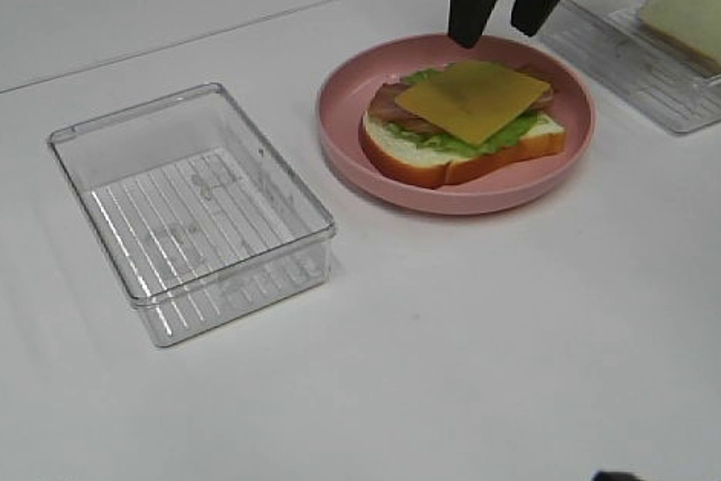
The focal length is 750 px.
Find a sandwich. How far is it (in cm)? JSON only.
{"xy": [458, 121], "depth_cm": 55.2}
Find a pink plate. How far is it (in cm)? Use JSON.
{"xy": [352, 83], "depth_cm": 62.3}
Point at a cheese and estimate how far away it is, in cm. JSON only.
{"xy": [475, 97], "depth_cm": 56.7}
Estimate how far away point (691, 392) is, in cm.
43.4
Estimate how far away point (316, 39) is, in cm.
70.3
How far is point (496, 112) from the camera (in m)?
0.556
